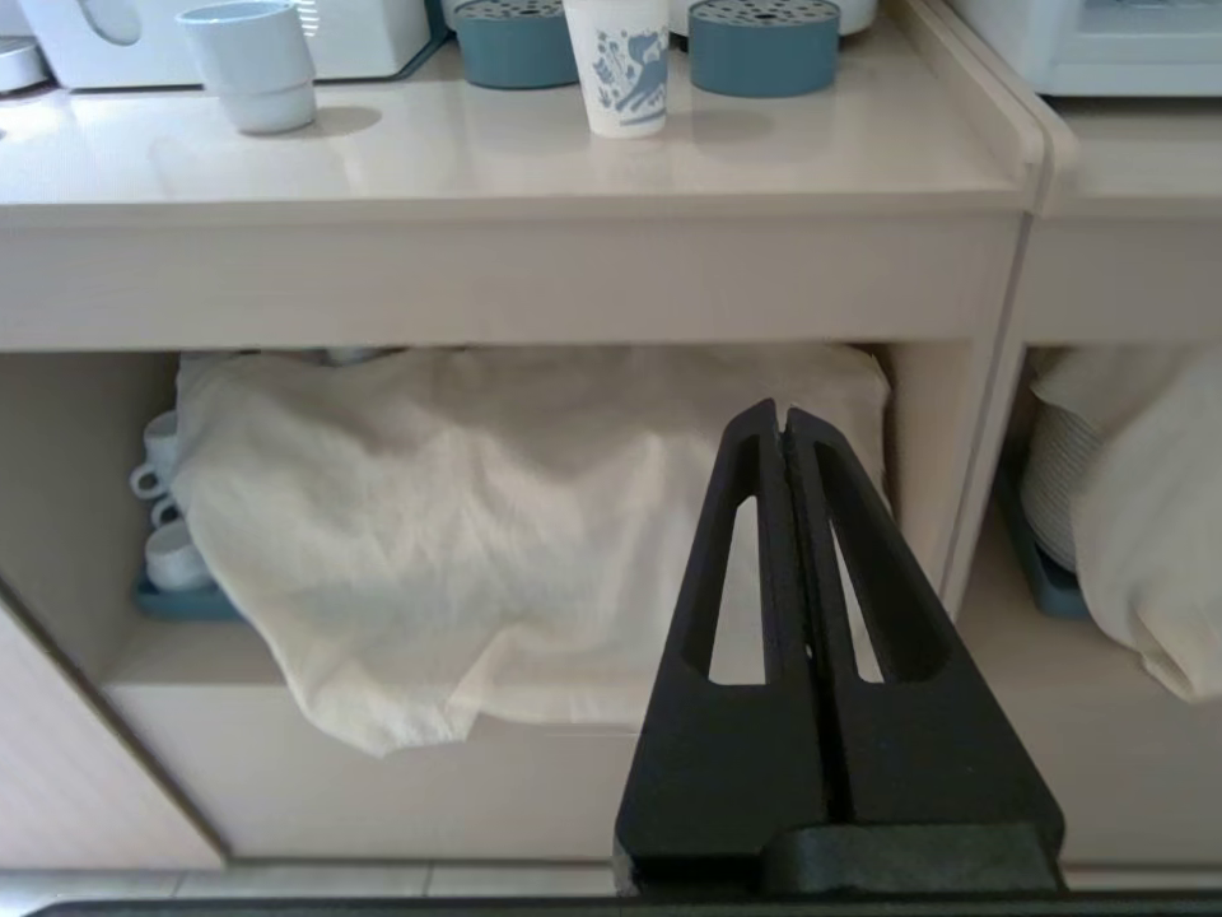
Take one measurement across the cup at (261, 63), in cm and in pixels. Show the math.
True size ≈ 7.2 cm
Opposite edges: (203, 80), (308, 50)
Size in the image = √((308 − 203)² + (80 − 50)²) = 109 px
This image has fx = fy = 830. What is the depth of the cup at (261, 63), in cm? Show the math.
Depth = focal length × true size ÷ size in the image = 830 × 7.2 ÷ 109 = 54.8 cm
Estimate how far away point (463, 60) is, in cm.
67.8
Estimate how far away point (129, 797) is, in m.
0.922
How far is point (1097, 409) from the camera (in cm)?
76.4
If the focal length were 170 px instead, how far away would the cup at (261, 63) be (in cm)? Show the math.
Depth = focal length × true size ÷ size in the image = 170 × 7.2 ÷ 109 = 11.2 cm
